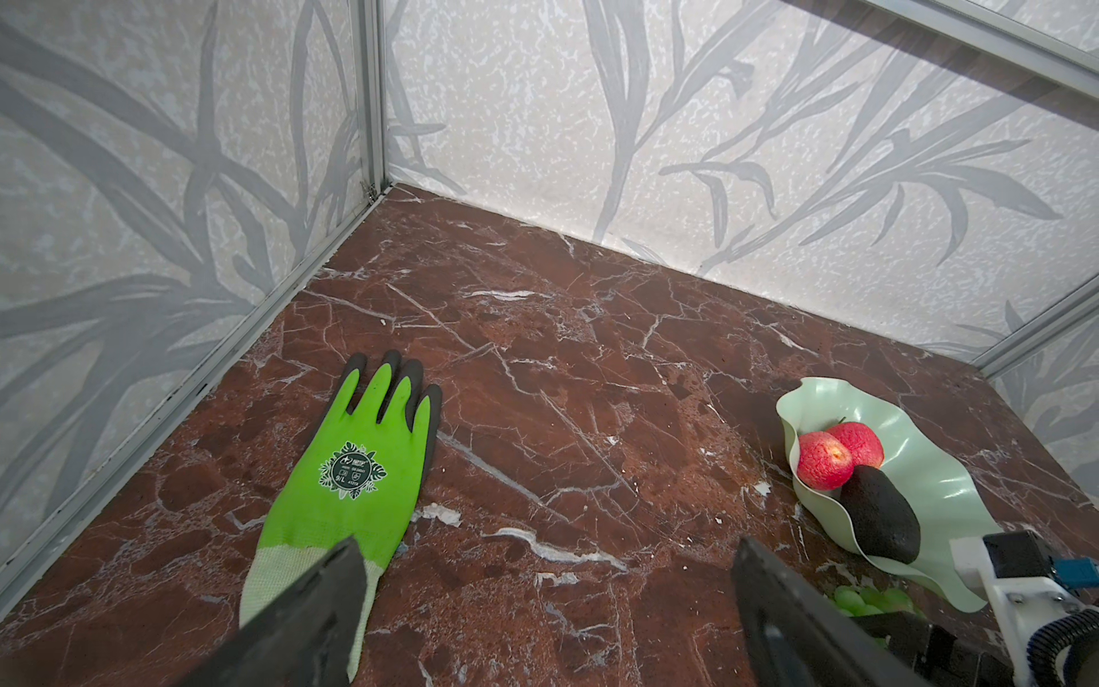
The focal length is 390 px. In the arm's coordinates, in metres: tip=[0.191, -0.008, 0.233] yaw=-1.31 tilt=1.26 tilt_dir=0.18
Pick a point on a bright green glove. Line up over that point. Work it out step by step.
Bright green glove: at (352, 485)
Going straight down, the gripper lands at: (450, 684)
Offset right in the picture: about -0.095 m
Offset up in the picture: about 0.108 m
Picture right, in the arm's axes = (cos(yaw), sin(yaw)) = (cos(-1.31), sin(-1.31)) = (0.258, -0.966)
Picture up, in the arm's axes = (-sin(yaw), cos(yaw)) = (0.966, 0.258)
Move = offset right * picture right + offset up * picture up = -0.095 * (0.258, -0.966) + 0.108 * (0.966, 0.258) = (0.080, 0.120) m
Target = tip + move = (0.191, -0.008) + (0.080, 0.120) = (0.271, 0.112) m
Distance to move = sqrt(0.080^2 + 0.120^2) = 0.144 m
Already lined up (within 0.02 m)? 0.144 >= 0.02, so no
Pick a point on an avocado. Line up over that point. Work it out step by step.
Avocado: at (883, 518)
Going straight down, the gripper lands at: (450, 684)
Offset right in the picture: about 0.385 m
Offset up in the picture: about 0.117 m
Picture right, in the arm's axes = (cos(yaw), sin(yaw)) = (cos(-1.31), sin(-1.31)) = (0.258, -0.966)
Picture up, in the arm's axes = (-sin(yaw), cos(yaw)) = (0.966, 0.258)
Move = offset right * picture right + offset up * picture up = 0.385 * (0.258, -0.966) + 0.117 * (0.966, 0.258) = (0.212, -0.342) m
Target = tip + move = (0.191, -0.008) + (0.212, -0.342) = (0.403, -0.350) m
Distance to move = sqrt(0.212^2 + (-0.342)^2) = 0.402 m
Already lined up (within 0.02 m)? 0.402 >= 0.02, so no
